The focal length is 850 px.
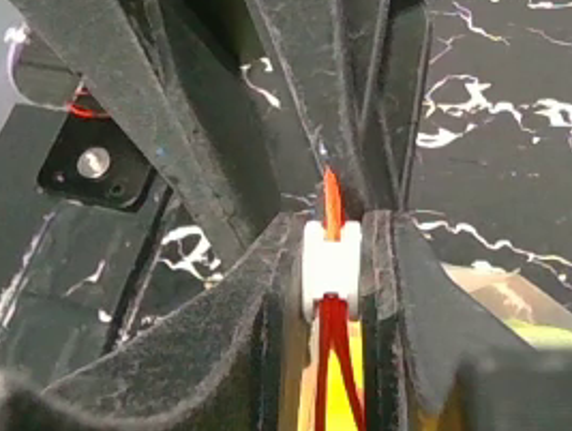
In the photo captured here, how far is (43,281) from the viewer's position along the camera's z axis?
0.51 meters

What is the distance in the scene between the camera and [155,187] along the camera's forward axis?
1.689 feet

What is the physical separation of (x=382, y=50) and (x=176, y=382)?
11.4 cm

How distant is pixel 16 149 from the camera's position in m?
0.55

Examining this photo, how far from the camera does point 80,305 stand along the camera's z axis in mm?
495

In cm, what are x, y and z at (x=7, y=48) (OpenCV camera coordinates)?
(-18.8, -11.5, 58.9)

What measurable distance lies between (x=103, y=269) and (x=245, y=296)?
1.349ft

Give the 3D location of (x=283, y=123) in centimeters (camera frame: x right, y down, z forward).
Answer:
(0.0, -5.5, 49.9)

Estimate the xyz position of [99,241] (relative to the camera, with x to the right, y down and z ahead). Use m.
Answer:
(-0.107, 0.014, 0.509)

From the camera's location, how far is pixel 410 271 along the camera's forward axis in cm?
11.0

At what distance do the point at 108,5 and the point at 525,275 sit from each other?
335 millimetres

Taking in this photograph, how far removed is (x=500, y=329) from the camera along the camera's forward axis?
0.295 feet

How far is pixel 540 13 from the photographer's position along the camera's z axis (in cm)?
50.1

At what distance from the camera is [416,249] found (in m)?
0.12

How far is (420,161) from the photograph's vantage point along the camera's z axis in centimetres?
48.0

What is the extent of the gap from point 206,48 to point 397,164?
0.05 metres

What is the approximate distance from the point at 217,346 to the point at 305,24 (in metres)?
0.08

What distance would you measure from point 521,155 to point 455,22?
103 mm
